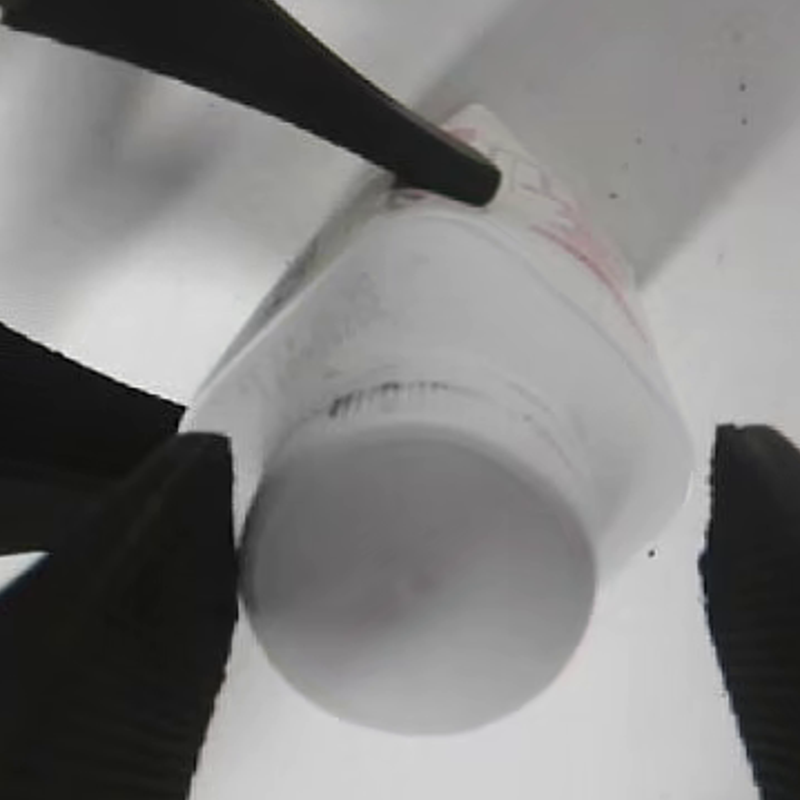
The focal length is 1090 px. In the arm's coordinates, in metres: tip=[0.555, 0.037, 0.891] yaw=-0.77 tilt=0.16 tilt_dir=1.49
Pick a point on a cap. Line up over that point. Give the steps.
Cap: at (417, 580)
Where the gripper would land: (476, 514)
Error right in the image ≈ -0.006 m
Error up in the image ≈ -0.001 m
Image right, in the arm's axes = (cos(yaw), sin(yaw)) = (cos(-0.77), sin(-0.77)) = (0.718, -0.696)
Image up, in the arm's axes = (-sin(yaw), cos(yaw)) = (0.696, 0.718)
Move = error right · image right + error up · image up = -0.006 · (0.718, -0.696) + (-0.001) · (0.696, 0.718) = (-0.005, 0.003) m
Target = tip + move = (0.555, 0.037) + (-0.005, 0.003) = (0.550, 0.040) m
Distance to move = √((-0.005)² + 0.003²) = 0.006 m
Lined up to begin with (within 0.02 m)? 0.006 < 0.02, so yes
